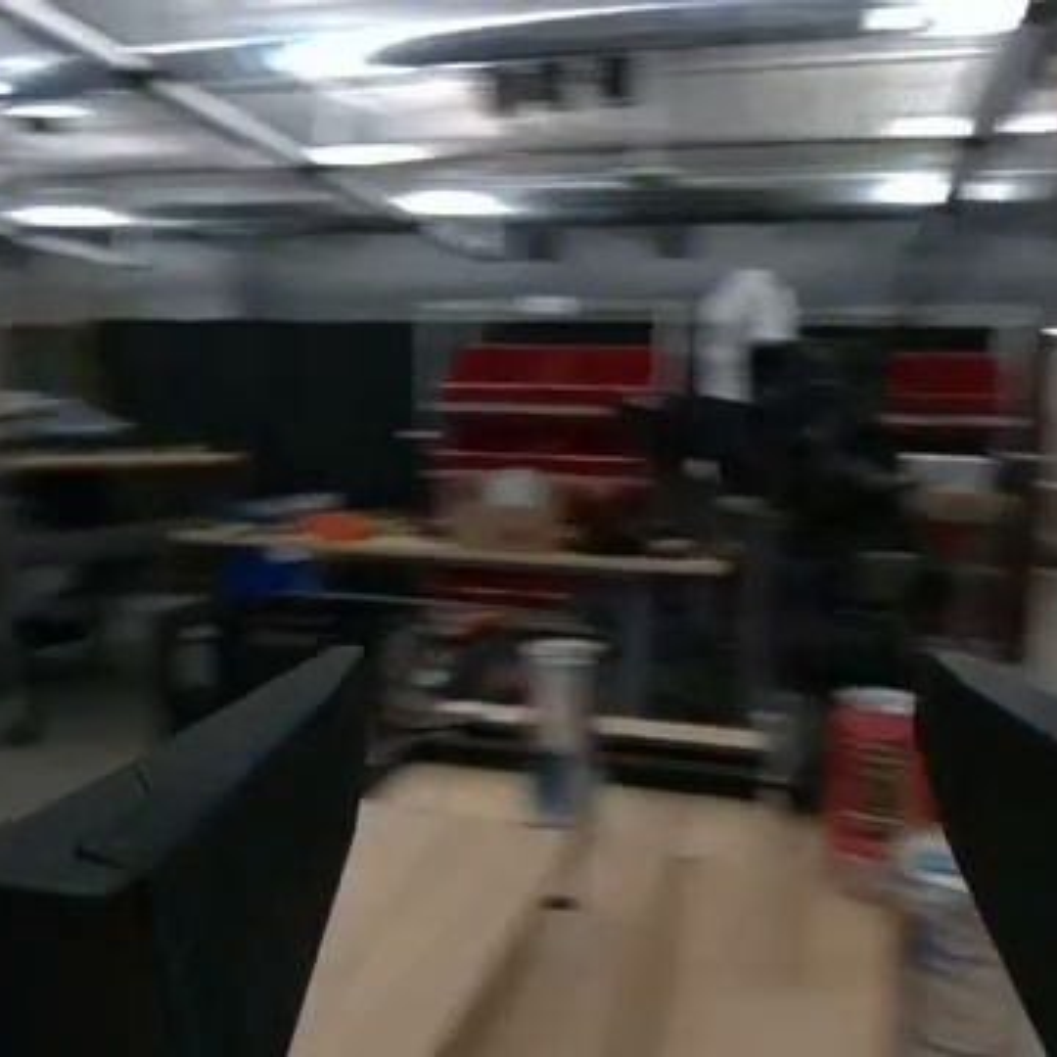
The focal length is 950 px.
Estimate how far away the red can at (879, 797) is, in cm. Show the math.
Physical size ~ 13.0 cm
Endpoints: (879, 688), (879, 894)
Size in the image = 894 - 688 = 206 px
Distance from the camera = focal length * physical size / size in the image = 950 * 13.0 / 206 = 60.0 cm
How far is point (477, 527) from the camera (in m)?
3.14
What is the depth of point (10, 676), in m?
3.42
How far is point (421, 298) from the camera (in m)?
5.01
